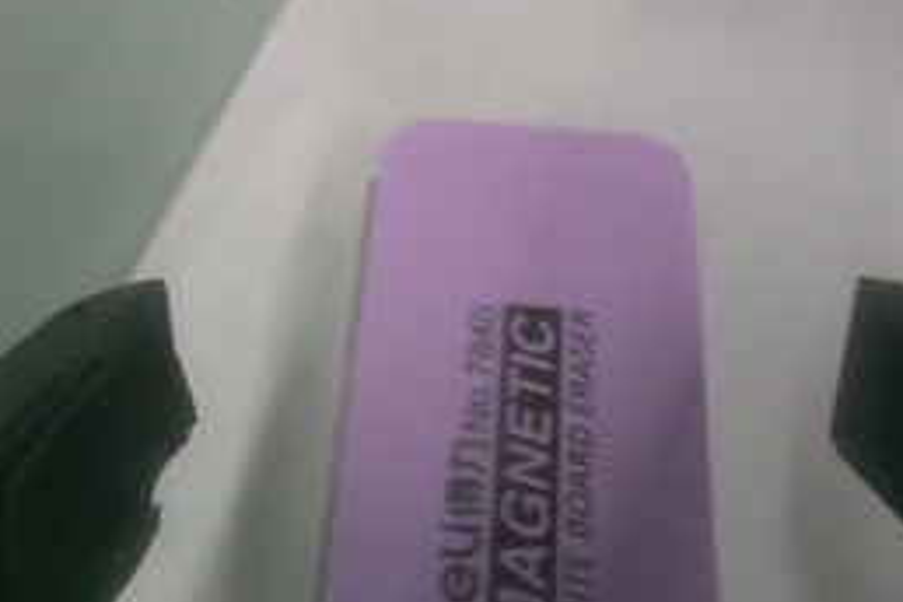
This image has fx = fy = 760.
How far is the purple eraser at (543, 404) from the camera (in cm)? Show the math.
True size ≈ 4.9 cm
Edge pixels: (348, 404), (701, 404)
Apparent size = 701 - 348 = 353 px
Distance = focal length * true size / apparent size = 760 * 4.9 / 353 = 10.5 cm
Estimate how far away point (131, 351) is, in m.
0.08
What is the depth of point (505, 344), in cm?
10.9
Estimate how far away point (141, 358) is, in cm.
8.2
